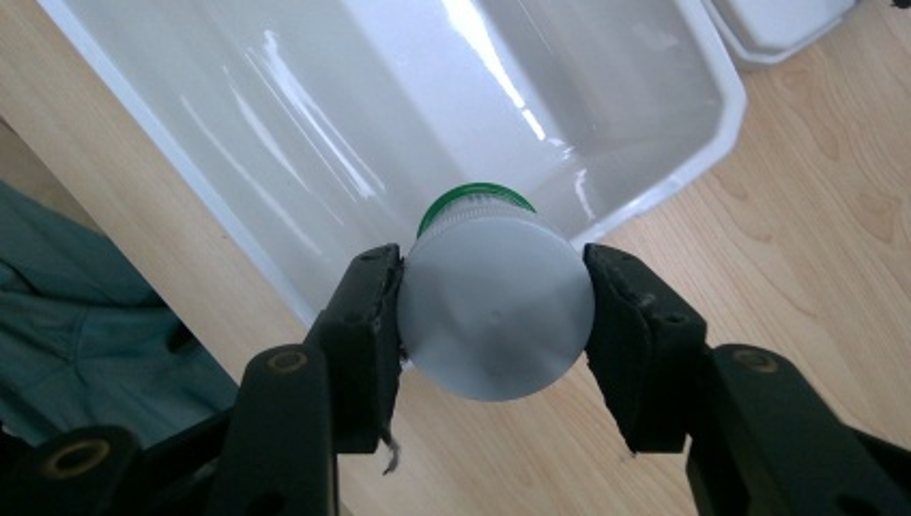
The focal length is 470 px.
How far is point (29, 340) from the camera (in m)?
0.41
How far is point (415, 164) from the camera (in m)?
0.29
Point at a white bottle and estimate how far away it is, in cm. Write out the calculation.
Pixel: (495, 293)
Opposite edges: (418, 369), (555, 232)
Apparent size = √((555 - 418)² + (369 - 232)²) = 194 px
Physical size ≈ 3.7 cm
Depth = focal length × physical size / apparent size = 470 × 3.7 / 194 = 9.0 cm
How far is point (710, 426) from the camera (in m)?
0.07
